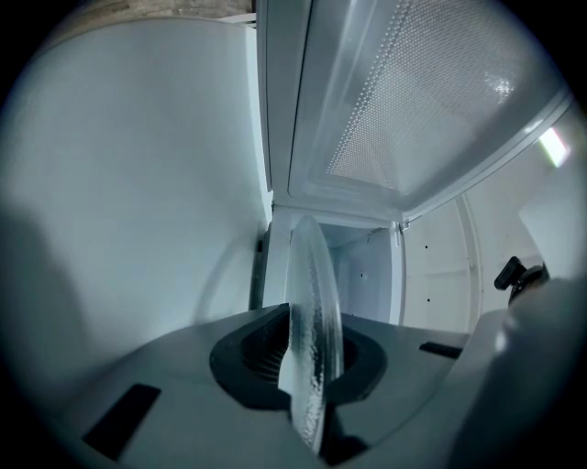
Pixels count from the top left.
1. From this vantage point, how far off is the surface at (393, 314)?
0.188 m
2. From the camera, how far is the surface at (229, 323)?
0.069 m
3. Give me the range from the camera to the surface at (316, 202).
0.177 m
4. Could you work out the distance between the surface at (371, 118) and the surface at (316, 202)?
0.113 m
